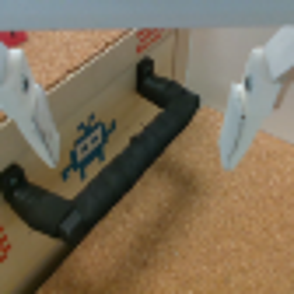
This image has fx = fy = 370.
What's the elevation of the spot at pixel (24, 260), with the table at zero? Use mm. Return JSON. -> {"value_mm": 38}
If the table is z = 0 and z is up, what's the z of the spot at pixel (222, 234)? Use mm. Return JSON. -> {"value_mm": 0}
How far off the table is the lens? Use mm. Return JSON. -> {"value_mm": 414}
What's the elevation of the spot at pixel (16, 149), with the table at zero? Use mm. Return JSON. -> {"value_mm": 184}
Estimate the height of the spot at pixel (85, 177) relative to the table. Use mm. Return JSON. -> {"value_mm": 74}
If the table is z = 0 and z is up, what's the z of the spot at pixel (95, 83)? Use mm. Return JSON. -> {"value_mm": 189}
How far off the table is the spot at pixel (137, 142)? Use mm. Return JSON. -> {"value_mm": 154}
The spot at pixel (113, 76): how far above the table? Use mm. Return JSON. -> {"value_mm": 181}
